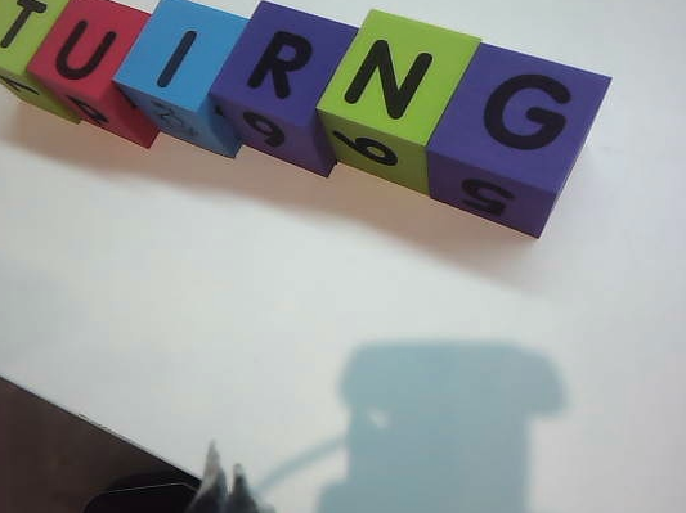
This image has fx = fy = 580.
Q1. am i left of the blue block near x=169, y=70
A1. no

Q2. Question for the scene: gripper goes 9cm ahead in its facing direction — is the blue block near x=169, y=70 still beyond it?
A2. yes

